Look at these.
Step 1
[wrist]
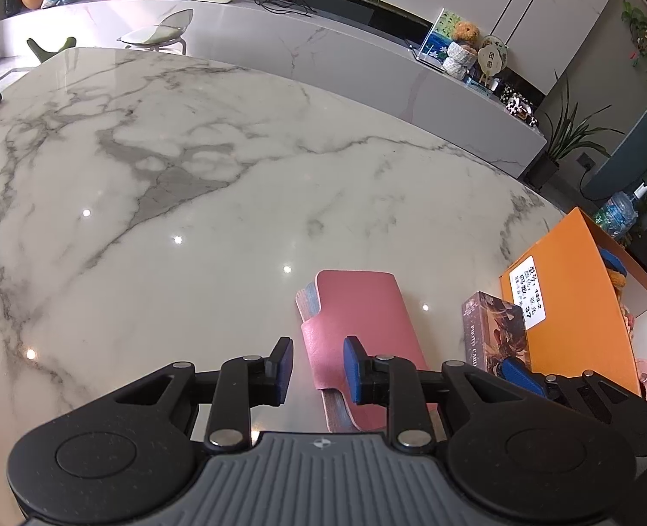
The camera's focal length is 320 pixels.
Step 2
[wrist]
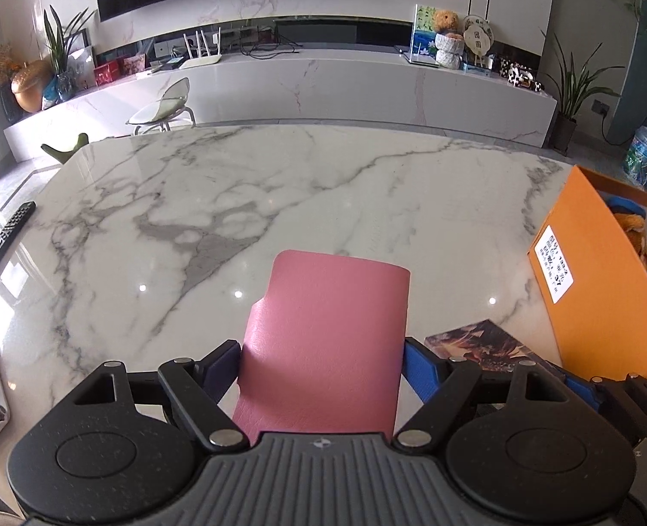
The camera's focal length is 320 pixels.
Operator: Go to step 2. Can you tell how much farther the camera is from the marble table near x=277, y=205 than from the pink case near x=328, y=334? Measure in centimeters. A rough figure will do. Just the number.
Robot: 21
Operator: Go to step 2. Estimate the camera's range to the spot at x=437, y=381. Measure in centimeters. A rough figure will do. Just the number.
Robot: 10
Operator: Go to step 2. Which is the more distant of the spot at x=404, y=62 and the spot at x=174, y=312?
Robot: spot at x=404, y=62
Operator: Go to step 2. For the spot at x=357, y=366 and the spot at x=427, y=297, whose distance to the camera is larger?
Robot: spot at x=427, y=297
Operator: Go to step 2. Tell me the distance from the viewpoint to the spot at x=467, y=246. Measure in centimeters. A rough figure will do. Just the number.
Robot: 30
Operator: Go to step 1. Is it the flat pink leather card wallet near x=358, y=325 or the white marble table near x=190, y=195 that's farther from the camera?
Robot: white marble table
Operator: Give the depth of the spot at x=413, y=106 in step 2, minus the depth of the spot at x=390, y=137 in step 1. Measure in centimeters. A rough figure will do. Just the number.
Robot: 94
